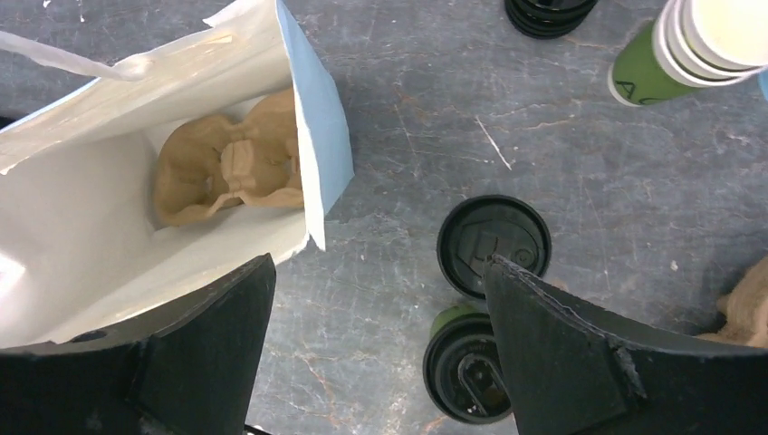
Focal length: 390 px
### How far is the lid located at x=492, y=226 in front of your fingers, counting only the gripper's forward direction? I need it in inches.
4.2 inches forward.

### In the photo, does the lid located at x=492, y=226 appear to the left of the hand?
no

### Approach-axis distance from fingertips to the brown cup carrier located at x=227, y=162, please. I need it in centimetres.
About 18.2 centimetres, forward only.

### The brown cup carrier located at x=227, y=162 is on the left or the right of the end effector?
Left for the brown cup carrier located at x=227, y=162.

